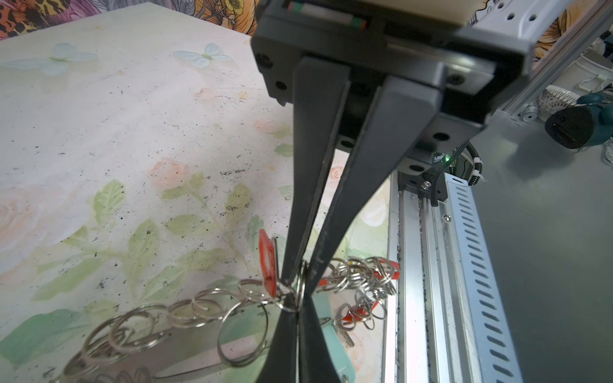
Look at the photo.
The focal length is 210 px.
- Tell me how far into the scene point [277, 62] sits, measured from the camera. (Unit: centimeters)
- around 8.7 cm
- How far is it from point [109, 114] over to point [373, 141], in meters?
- around 0.395 m
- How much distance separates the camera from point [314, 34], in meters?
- around 0.075 m
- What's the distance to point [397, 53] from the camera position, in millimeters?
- around 71 mm
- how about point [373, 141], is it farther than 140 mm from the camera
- no
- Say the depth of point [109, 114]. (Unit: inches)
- around 12.3 in
